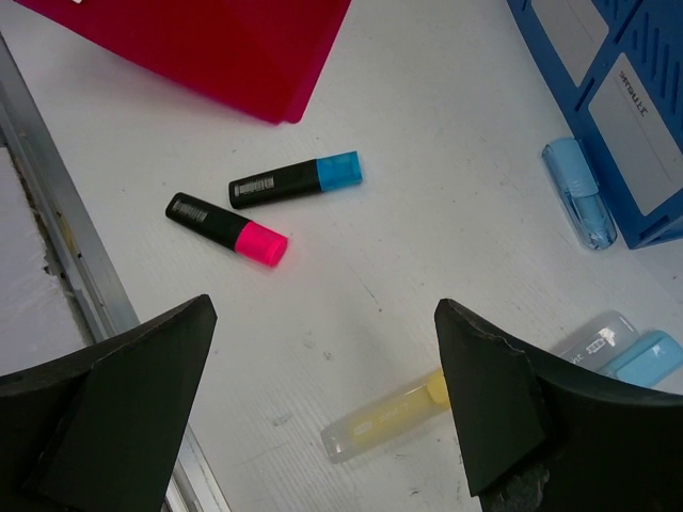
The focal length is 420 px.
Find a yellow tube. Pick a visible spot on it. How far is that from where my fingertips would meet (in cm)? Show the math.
Where the fingertips would meet: pixel (324, 308), depth ≈ 14.9 cm
Yellow tube: pixel (390, 418), depth ≈ 25.8 cm
Forward = object depth − fingertip depth = 25.8 − 14.9 = 10.9 cm
Right of the fingertips ≈ 3.6 cm
Down from the fingertips ≈ 8.0 cm
Total distance = √(forward² + right² + down²) = √(10.9² + 3.6² + 8.0²) = 14.0 cm
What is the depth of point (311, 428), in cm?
27.5
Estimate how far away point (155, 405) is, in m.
0.105
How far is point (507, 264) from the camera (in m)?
0.289
